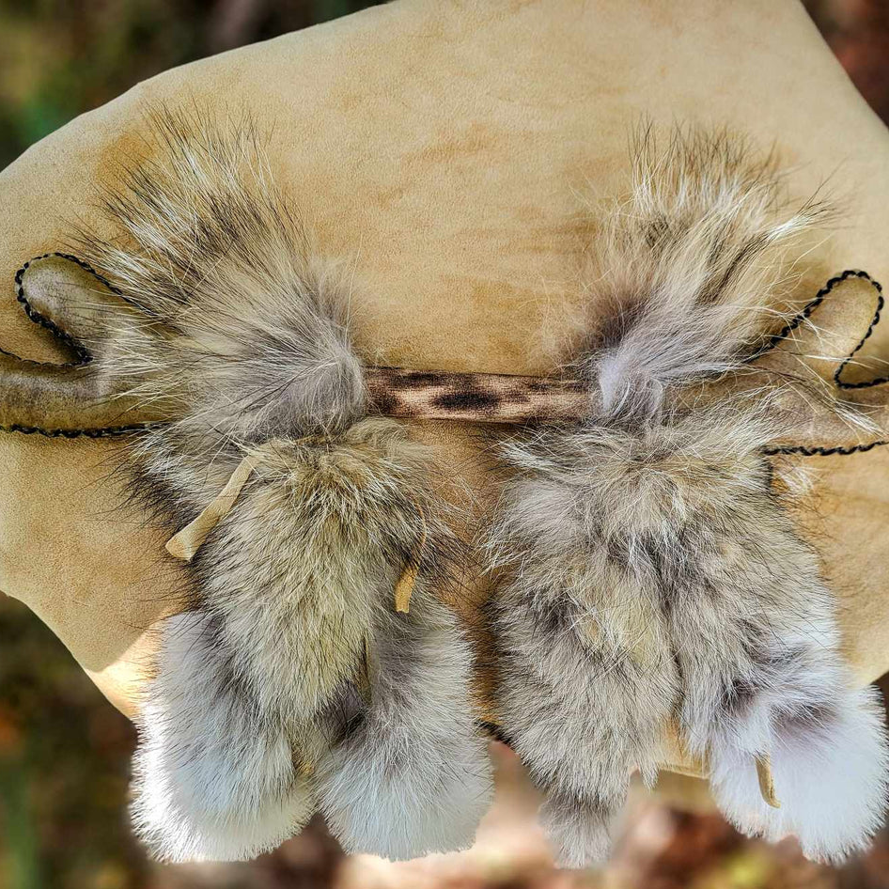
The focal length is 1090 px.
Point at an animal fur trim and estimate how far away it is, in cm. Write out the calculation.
Position in the image: (286, 537)
Endpoints: (188, 124), (350, 847)
Size in the image = sqrt((350 - 188)**2 + (847 - 124)**2) = 741 px
Real size ~ 30.6 cm
Depth = focal length * real size / size in the image = 1090 * 30.6 / 741 = 45.0 cm
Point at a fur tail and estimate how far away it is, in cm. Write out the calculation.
Position in the image: (580, 629)
Endpoints: (576, 429), (588, 862)
Size in the image = sqrt((588 - 576)**2 + (862 - 429)**2) = 433 px
Real size ~ 18.2 cm
Depth = focal length * real size / size in the image = 1090 * 18.2 / 433 = 45.8 cm
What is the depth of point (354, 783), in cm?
44.8
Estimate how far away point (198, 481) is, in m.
0.456
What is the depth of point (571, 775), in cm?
46.7
